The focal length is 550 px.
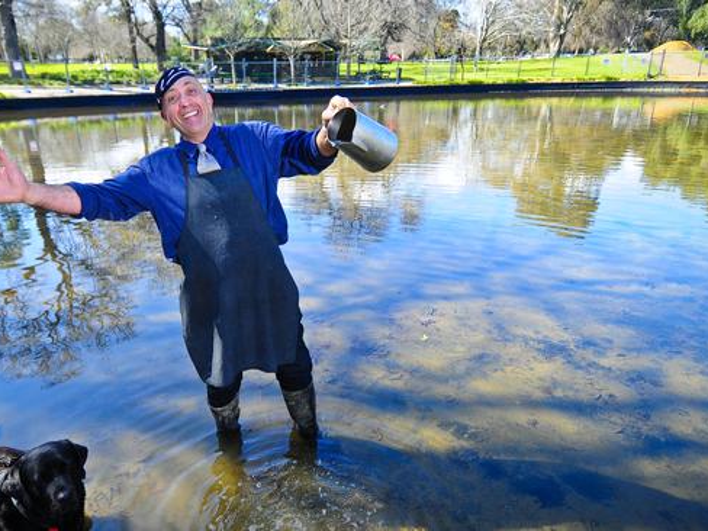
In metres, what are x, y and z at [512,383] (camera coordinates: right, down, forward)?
(1.19, 0.89, 4.21)

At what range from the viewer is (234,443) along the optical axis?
3.47 m

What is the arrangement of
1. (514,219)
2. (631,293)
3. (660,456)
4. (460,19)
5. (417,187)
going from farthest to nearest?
(460,19) > (417,187) > (514,219) > (631,293) > (660,456)

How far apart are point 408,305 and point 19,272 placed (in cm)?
442

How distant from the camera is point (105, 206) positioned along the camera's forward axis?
2.55m

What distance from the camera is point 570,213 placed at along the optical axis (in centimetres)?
855

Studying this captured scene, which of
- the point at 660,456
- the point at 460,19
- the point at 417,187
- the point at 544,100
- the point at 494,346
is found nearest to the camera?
the point at 660,456

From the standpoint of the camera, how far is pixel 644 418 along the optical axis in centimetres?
384

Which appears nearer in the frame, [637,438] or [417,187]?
[637,438]

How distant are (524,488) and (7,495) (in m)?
2.64

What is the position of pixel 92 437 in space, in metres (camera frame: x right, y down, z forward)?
(-1.73, 1.13, 3.55)

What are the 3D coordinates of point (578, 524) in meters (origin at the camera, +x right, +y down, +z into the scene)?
(1.18, 1.37, 2.97)

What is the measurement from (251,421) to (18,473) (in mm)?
1631

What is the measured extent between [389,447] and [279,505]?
82cm

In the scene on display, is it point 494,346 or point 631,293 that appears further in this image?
point 631,293

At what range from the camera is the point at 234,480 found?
3.19 meters

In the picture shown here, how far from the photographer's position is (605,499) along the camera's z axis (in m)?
3.15

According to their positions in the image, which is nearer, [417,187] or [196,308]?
[196,308]

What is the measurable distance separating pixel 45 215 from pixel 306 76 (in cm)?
3354

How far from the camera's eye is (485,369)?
4398 millimetres

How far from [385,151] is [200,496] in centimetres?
216

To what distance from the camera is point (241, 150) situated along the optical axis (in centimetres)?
271

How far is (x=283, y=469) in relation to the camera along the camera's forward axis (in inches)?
129
